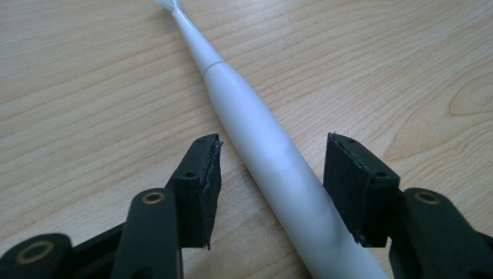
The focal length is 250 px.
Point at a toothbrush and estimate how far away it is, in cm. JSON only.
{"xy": [336, 258], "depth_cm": 8.3}
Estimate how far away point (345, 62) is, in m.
0.165
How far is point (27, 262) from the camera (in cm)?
4.8
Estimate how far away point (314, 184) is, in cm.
9.3
